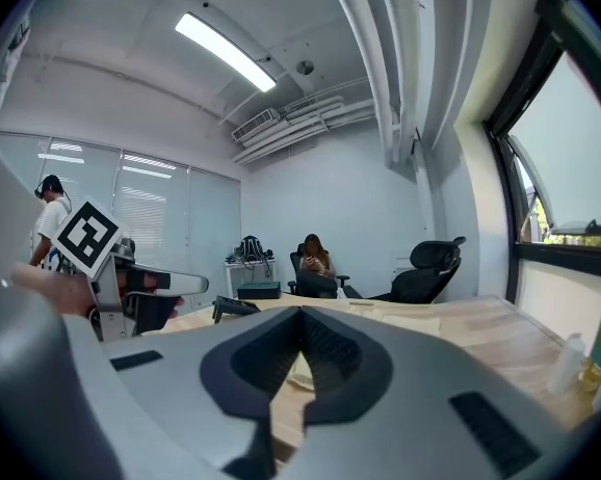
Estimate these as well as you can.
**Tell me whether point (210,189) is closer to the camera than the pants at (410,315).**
Nope.

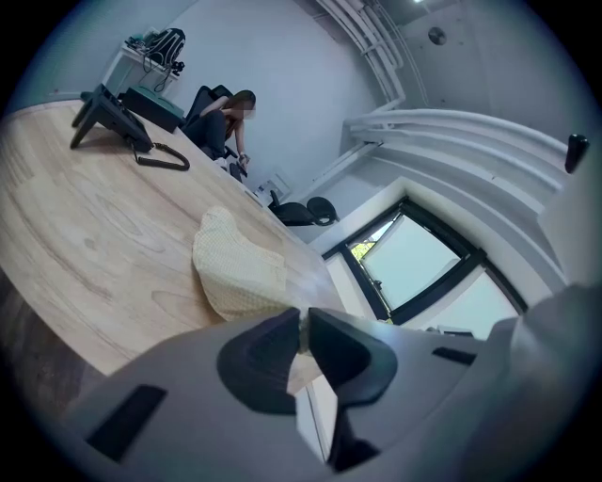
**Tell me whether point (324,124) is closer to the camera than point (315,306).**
Nope.

